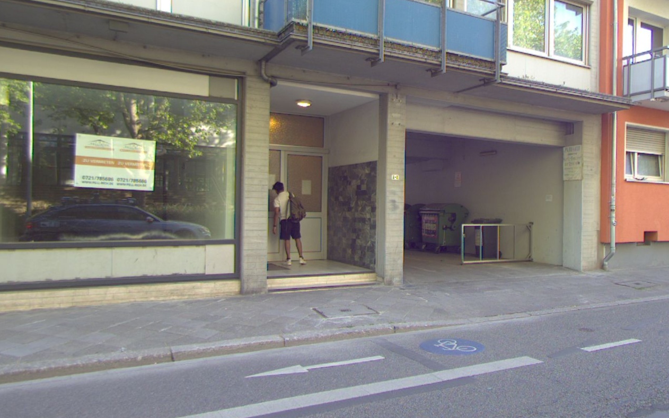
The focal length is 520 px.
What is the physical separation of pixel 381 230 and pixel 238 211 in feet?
8.54

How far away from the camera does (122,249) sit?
7732mm

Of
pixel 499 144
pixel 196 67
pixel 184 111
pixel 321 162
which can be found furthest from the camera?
pixel 499 144

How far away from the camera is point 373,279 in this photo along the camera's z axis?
9.43 metres

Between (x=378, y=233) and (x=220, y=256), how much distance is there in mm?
2834

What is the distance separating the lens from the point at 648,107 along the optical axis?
40.6 feet

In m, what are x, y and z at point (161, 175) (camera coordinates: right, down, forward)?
(-5.47, -1.05, 17.26)

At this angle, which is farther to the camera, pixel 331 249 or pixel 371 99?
pixel 331 249

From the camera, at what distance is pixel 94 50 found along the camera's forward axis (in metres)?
7.53

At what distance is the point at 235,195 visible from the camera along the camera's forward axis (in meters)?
8.46

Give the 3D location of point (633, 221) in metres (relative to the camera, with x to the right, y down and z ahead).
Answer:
(7.35, 0.31, 12.20)

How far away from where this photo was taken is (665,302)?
8201 millimetres

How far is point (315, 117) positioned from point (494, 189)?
5732 mm

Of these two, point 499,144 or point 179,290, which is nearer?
point 179,290

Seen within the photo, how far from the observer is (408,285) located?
361 inches

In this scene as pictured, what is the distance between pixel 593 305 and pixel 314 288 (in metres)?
4.57

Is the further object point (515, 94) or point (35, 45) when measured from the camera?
point (515, 94)

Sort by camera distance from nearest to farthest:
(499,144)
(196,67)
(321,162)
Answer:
(196,67)
(321,162)
(499,144)

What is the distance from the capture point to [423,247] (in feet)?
51.7

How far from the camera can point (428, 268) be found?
10.8m

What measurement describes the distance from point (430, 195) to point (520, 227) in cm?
420

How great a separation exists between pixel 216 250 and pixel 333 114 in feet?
14.2

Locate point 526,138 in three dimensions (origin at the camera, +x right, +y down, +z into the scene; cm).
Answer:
(440, -157, 1161)
